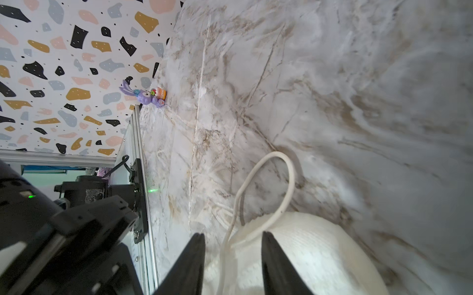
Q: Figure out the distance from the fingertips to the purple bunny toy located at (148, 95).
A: Straight-line range from the fingertips to the purple bunny toy located at (148, 95): 37.7 cm.
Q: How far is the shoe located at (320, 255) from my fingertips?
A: Straight-line range from the fingertips to the shoe located at (320, 255): 5.5 cm.
